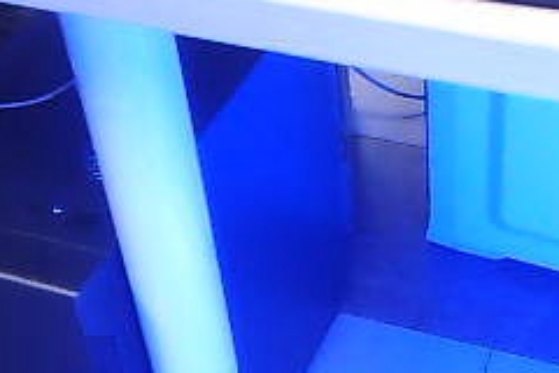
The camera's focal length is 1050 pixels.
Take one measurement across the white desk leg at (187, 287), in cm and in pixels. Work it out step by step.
Real span ~ 5.4 cm
Opposite edges: (137, 301), (220, 279)
Span in the image = sqrt((220 - 137)**2 + (301 - 279)**2) = 86 px
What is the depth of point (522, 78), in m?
0.372
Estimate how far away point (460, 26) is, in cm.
37.1
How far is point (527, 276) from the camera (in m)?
1.261
